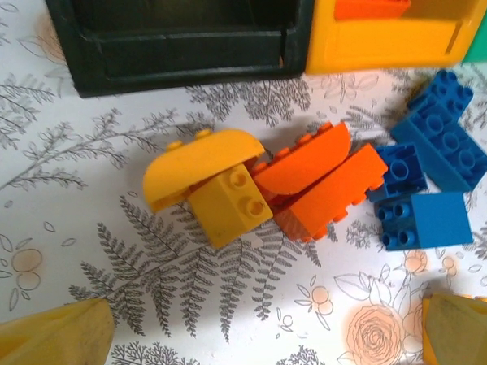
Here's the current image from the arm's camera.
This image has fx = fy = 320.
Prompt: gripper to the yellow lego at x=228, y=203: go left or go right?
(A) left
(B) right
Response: (A) left

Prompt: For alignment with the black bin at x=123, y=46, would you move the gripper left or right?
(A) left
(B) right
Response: (A) left

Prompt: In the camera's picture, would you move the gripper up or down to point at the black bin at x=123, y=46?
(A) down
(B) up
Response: (B) up

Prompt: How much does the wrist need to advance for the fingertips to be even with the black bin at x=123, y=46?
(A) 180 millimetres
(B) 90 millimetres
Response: (B) 90 millimetres

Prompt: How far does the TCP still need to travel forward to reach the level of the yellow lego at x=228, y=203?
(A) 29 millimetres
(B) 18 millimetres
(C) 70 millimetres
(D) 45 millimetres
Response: (C) 70 millimetres

